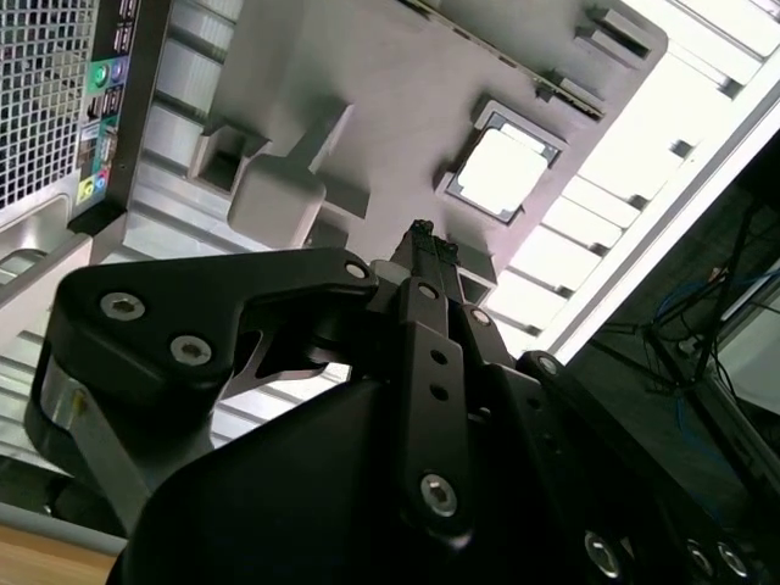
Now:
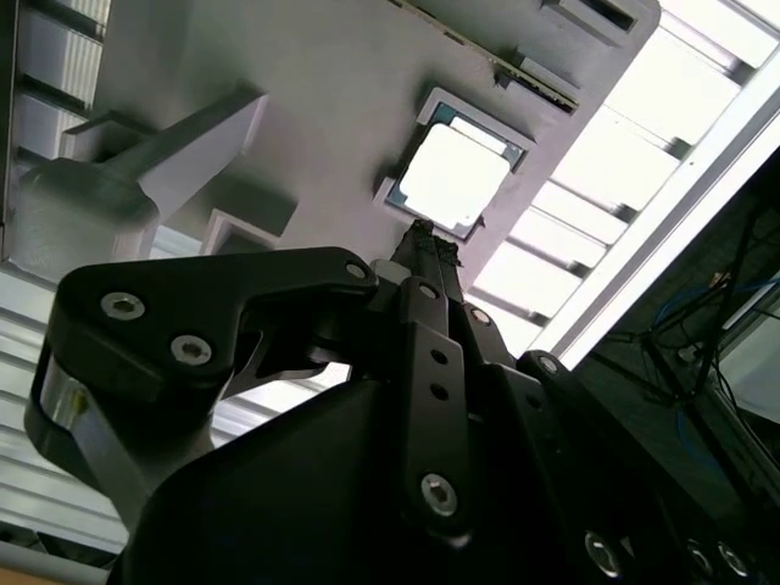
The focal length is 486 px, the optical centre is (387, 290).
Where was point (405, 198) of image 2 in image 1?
[461, 188]
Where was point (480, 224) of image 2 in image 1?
[521, 210]
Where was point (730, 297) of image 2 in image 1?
[728, 291]
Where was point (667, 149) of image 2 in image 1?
[672, 149]
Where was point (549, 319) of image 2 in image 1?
[571, 294]
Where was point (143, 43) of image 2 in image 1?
[256, 64]
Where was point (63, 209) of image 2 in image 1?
[275, 187]
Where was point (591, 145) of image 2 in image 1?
[611, 146]
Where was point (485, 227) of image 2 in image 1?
[525, 212]
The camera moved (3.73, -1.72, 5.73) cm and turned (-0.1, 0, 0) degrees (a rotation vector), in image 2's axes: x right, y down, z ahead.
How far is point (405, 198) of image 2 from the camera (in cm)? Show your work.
In image 1: (461, 188)
Lens distortion: small
Without the rotation = (461, 188) rotated by (0.1, 0, 0) degrees = (461, 187)
Shift in x = 461 - 405 = 56 px
Pixels from centre = 461 - 387 = 74 px
Depth = (focal length * move right - pixels from centre * move ahead) / shift = (486 * 3.73 - 74 * 5.73) / 56 = (1812.78 - 424.02) / 56 = 1388.76 / 56 = 24.8 cm
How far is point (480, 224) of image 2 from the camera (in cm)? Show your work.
In image 1: (521, 210)
Lens distortion: small
Without the rotation = (521, 210) rotated by (0.1, 0, 0) degrees = (521, 209)
Shift in x = 521 - 480 = 41 px
Pixels from centre = 521 - 387 = 134 px
Depth = (focal length * move right - pixels from centre * move ahead) / shift = (486 * 3.73 - 134 * 5.73) / 41 = (1812.78 - 767.82) / 41 = 1044.96 / 41 = 25.5 cm
